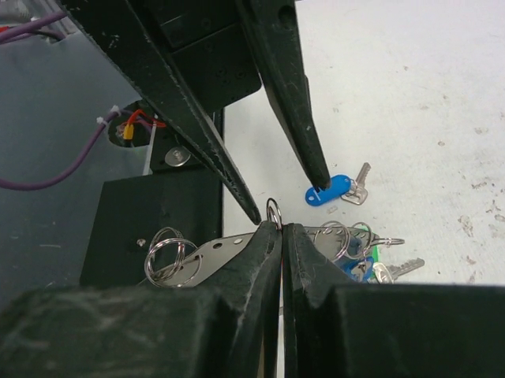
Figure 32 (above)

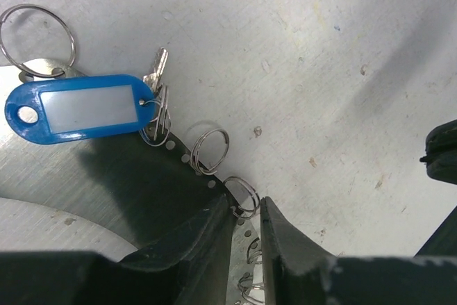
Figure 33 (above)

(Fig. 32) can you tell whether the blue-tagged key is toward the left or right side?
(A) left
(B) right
B

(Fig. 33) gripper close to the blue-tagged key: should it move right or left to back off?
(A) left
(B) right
B

